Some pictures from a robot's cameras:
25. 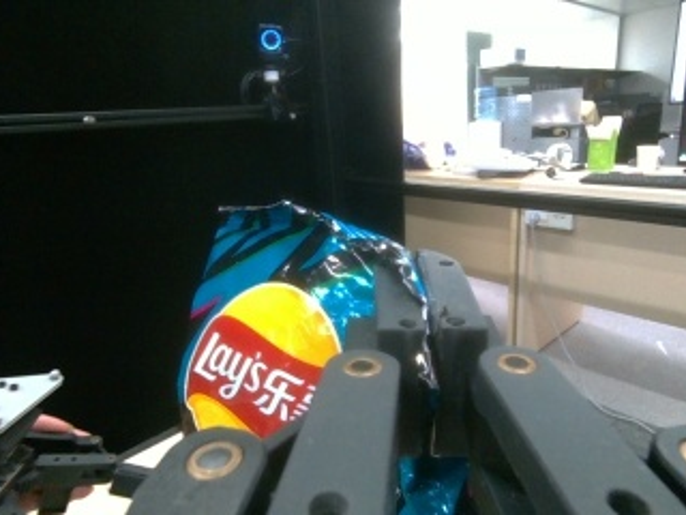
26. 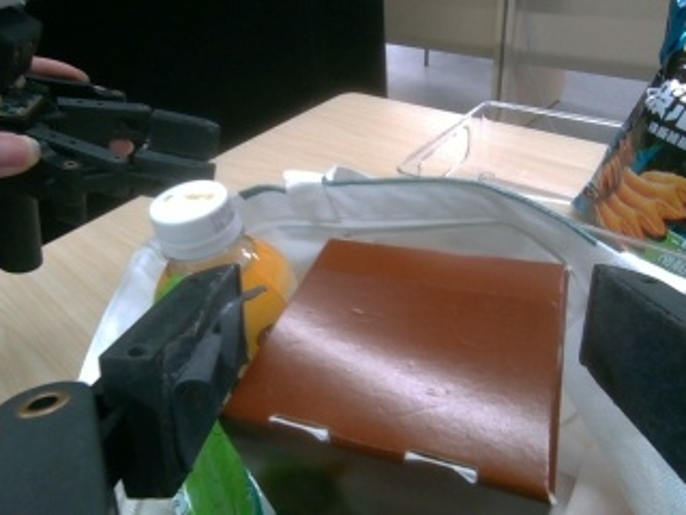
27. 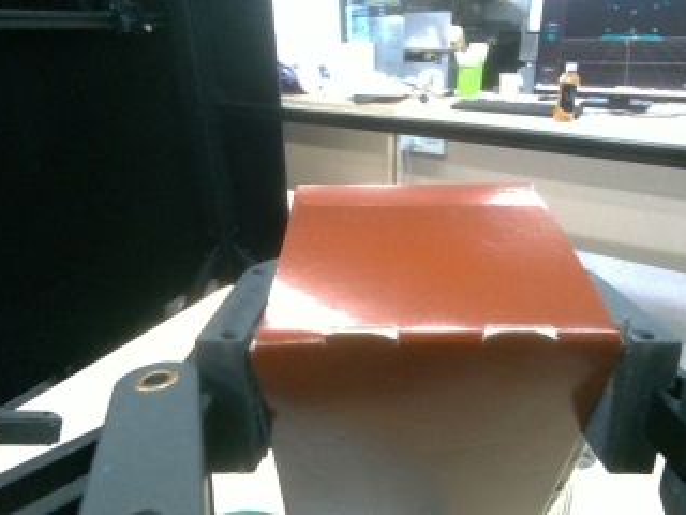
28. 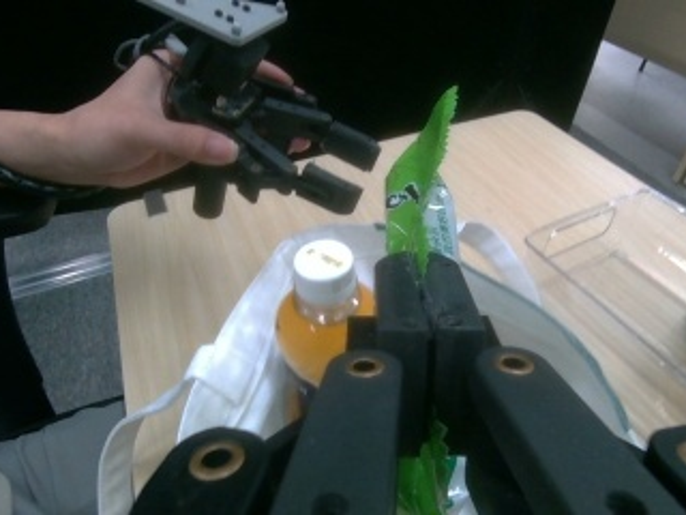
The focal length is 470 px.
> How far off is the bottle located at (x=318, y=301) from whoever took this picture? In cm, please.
About 22.4 cm
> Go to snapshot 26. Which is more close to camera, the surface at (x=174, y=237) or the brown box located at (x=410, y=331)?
The brown box located at (x=410, y=331)
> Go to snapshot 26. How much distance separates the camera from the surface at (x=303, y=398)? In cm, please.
About 8.0 cm
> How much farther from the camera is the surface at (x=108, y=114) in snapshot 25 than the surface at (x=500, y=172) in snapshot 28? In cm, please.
58.5 cm
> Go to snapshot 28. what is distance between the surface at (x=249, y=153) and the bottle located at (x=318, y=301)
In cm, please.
About 12.0 cm
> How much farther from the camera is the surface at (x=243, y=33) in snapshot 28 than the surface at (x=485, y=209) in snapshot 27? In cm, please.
16.7 cm
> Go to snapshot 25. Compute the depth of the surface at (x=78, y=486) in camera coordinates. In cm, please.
About 33.3 cm
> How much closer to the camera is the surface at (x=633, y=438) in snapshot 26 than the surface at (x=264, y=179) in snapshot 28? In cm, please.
12.0 cm
